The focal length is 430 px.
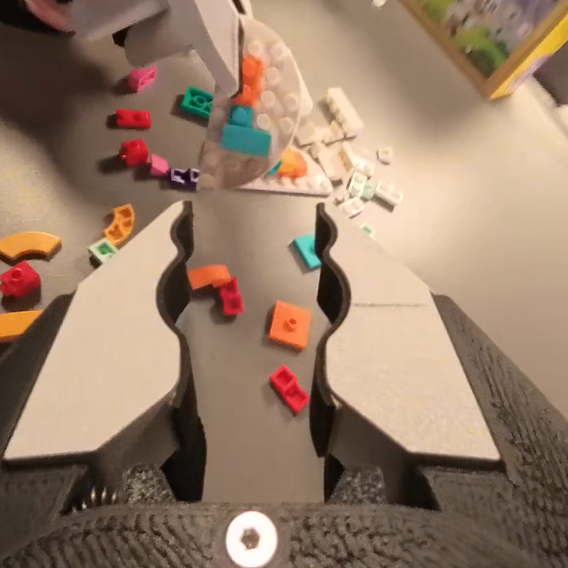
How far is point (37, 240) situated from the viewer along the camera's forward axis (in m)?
0.152

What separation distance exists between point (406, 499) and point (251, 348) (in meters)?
0.107

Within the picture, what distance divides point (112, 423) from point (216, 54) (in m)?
0.118

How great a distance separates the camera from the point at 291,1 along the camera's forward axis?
0.302 metres

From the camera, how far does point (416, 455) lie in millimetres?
67

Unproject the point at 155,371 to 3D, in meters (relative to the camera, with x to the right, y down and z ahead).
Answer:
(-0.024, 0.015, 0.076)

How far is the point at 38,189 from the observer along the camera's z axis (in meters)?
0.164

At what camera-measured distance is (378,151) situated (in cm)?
25.8

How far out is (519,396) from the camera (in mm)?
77

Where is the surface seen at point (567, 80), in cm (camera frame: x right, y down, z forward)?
(28.8, -21.2, 44.0)

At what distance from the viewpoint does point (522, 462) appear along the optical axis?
6.7cm

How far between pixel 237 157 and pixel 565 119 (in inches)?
14.49

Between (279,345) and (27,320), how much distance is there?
9.4cm

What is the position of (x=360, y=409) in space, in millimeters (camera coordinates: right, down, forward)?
(12, 20, 72)

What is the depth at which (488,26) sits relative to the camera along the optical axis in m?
0.323

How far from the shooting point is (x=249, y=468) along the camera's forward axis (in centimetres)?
15.4

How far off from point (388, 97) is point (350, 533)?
294 mm
